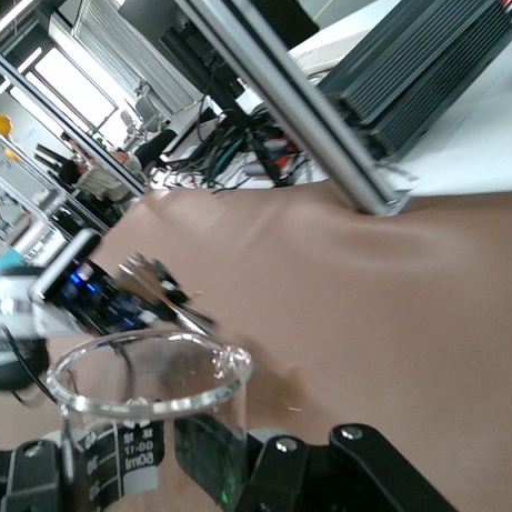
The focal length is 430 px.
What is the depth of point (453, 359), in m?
0.33
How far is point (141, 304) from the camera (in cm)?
43.0
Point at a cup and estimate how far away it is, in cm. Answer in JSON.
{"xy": [164, 423], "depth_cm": 10.1}
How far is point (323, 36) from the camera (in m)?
1.27
